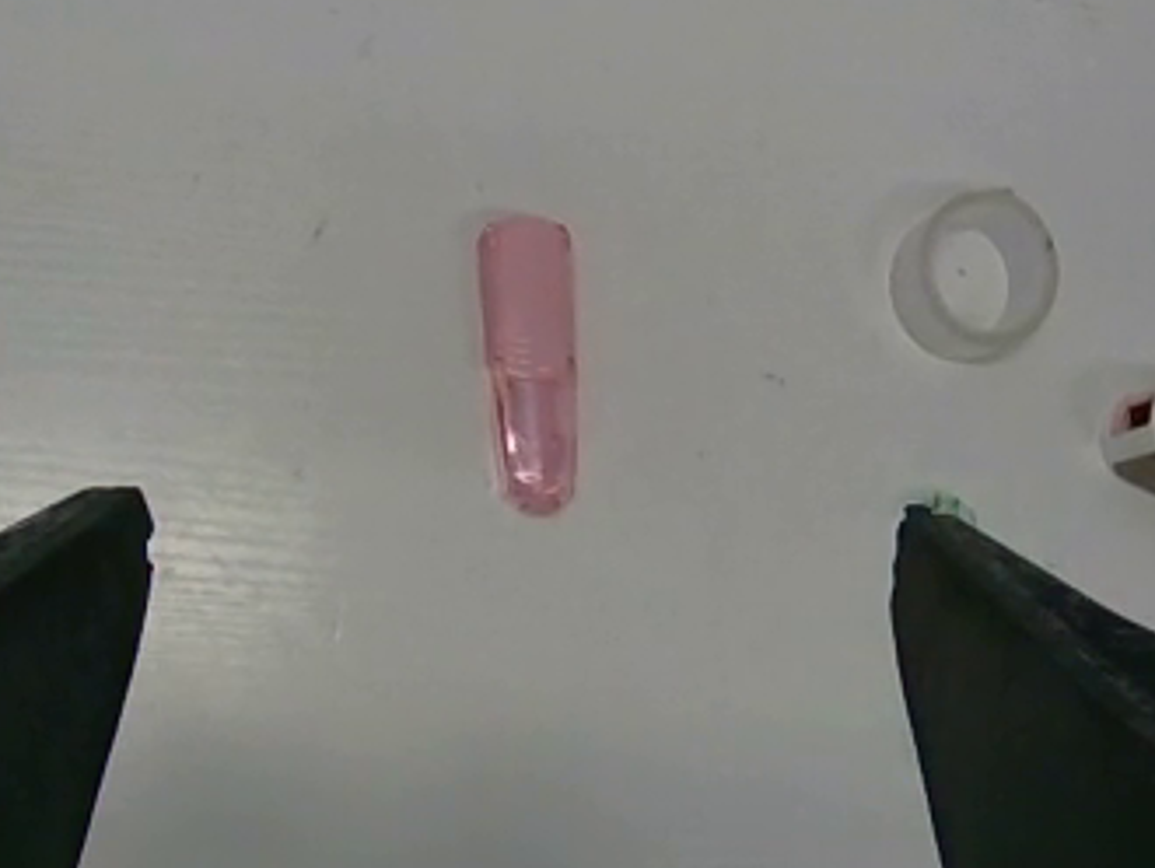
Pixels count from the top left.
[request] What's the overall length of the short pink stub located at x=523, y=250 in centimetres? Round it. Tell me briefly.
[reply] About 8 centimetres, I think.
